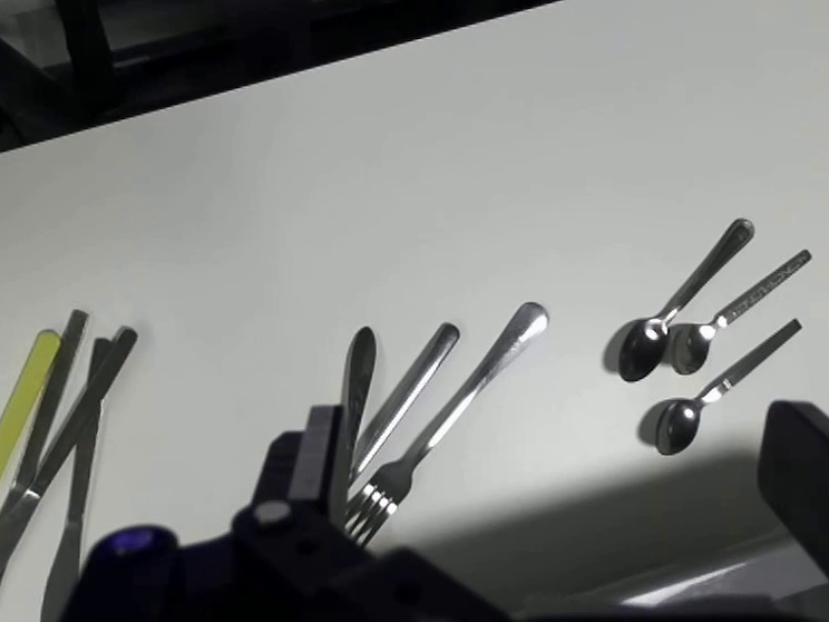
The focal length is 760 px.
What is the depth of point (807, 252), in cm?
51.5
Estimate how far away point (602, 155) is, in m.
0.50
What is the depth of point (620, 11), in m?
0.49
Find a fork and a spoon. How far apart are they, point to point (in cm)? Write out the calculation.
Fork: at (386, 491), depth ≈ 49.4 cm
Spoon: at (643, 348), depth ≈ 49.5 cm
Offset across the image ≈ 19.1 cm
Depth offset = 49.5 − 49.4 = 0.1 cm
Straight-line distance = √(offset across the image² + depth offset²) = √(19.1² + 0.1²) = 19.1 cm
